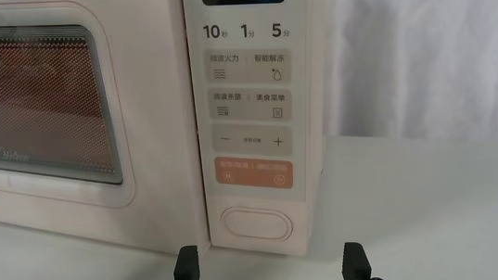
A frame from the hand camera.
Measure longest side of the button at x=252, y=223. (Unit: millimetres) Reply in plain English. The longest visible dimension of the button at x=252, y=223 is 56 millimetres.
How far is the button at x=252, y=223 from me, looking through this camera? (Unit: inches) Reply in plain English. The button at x=252, y=223 has a depth from the camera of 11.4 inches.
